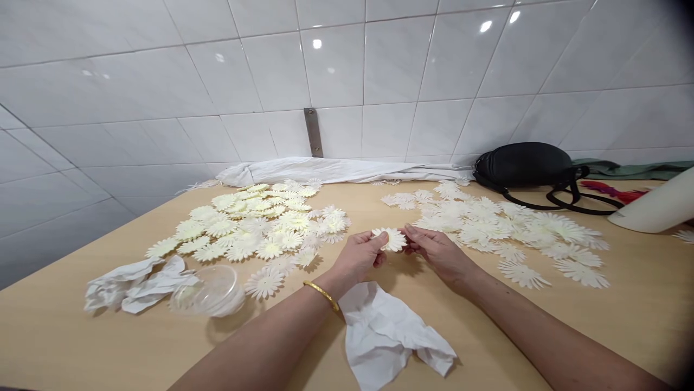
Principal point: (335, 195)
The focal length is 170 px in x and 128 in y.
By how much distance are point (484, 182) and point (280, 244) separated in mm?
612

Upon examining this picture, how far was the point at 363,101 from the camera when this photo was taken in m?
0.479

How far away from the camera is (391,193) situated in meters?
0.524

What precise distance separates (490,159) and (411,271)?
1.641 feet

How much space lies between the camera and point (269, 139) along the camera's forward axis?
577 millimetres

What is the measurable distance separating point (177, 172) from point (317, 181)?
627mm

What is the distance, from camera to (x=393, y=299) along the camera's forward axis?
0.234 metres

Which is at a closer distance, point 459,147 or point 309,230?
point 309,230

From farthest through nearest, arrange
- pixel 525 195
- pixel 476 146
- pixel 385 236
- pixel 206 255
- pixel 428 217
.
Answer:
pixel 476 146 → pixel 525 195 → pixel 428 217 → pixel 206 255 → pixel 385 236

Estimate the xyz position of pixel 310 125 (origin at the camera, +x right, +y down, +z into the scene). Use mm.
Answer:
(-77, -289, 526)

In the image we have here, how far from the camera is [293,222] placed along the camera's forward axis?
38.5 centimetres

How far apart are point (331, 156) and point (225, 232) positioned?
0.430m

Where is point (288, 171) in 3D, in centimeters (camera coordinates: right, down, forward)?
(-16.1, -11.3, 58.1)

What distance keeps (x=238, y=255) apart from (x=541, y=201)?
0.748 m

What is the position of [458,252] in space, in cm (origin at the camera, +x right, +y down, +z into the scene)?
(16.5, 10.0, 22.7)

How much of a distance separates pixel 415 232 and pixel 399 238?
2.6 cm

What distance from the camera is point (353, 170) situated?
57.6cm

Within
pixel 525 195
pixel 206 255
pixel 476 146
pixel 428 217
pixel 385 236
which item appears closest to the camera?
pixel 385 236

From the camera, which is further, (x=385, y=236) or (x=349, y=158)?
(x=349, y=158)

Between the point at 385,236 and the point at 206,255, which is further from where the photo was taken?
the point at 206,255

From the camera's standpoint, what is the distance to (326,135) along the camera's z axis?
1.816ft

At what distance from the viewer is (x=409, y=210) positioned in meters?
0.432

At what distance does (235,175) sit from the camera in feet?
1.915
